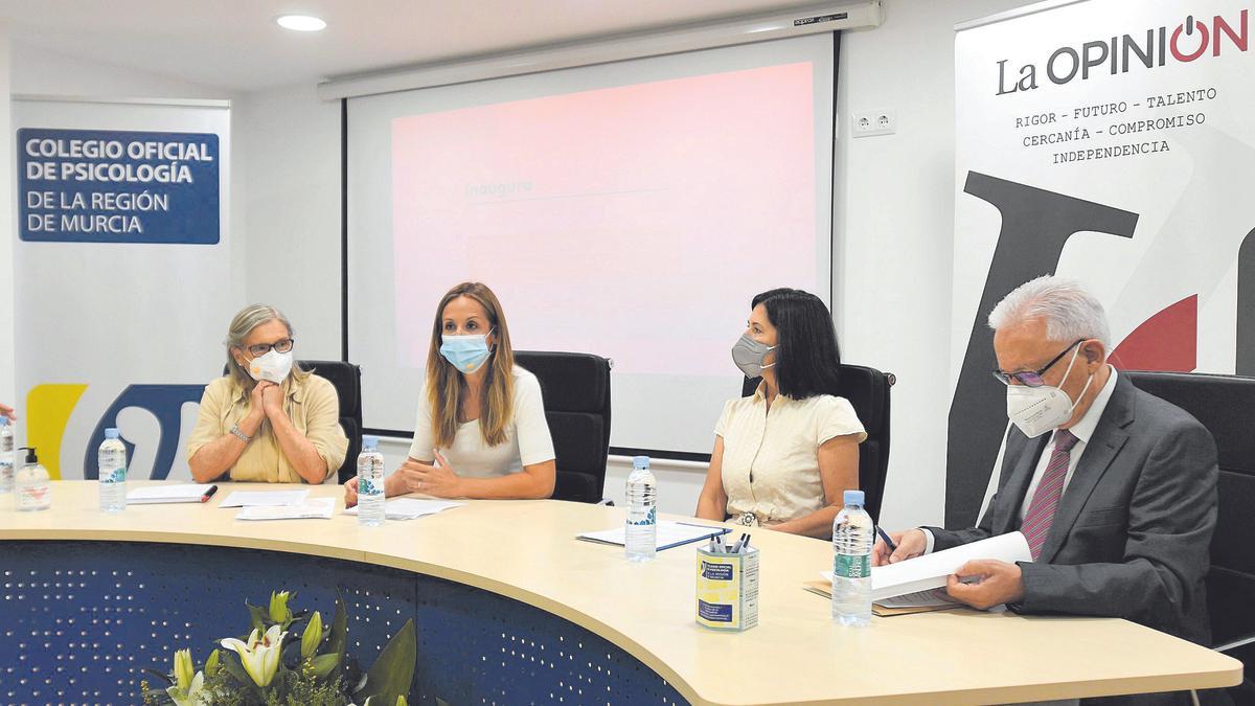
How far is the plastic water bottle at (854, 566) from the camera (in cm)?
148.7
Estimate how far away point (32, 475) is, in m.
2.41
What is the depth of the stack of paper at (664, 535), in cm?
210.0
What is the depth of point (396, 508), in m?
2.39
